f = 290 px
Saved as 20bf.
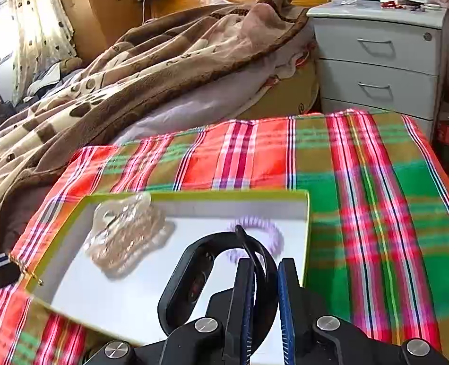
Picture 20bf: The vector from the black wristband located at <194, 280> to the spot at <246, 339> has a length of 7.2 cm.
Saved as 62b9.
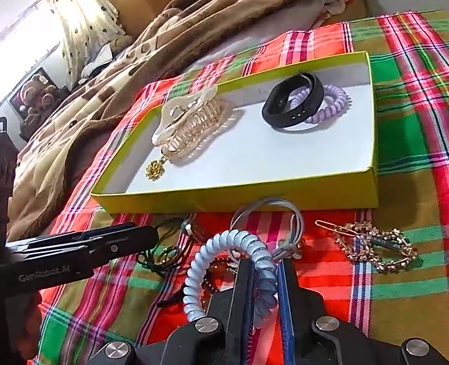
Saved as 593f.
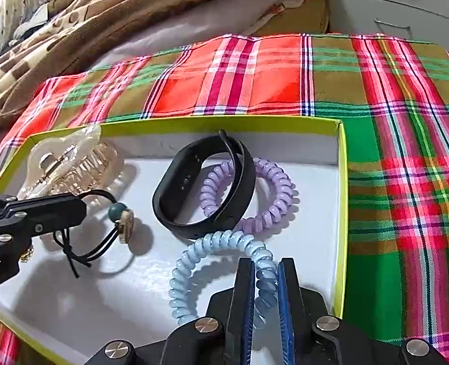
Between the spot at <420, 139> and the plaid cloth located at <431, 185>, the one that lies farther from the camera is the spot at <420, 139>.
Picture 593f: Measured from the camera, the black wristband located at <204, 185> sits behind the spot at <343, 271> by 7.4 cm.
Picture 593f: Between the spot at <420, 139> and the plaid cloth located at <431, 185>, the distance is 3.9 cm.
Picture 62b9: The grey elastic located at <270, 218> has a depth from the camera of 19.8 cm.
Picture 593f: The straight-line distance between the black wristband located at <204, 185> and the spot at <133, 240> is 5.5 cm.
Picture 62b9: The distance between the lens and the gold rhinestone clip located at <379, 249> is 14.3 cm.
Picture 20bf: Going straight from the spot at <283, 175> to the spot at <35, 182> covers 50.5 cm.
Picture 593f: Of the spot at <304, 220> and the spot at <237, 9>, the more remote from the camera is the spot at <237, 9>.
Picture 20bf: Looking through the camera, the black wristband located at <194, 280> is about 14.0 cm away.
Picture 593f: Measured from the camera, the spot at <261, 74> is 24.0 cm away.
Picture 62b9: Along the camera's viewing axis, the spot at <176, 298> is 18.8 cm out.
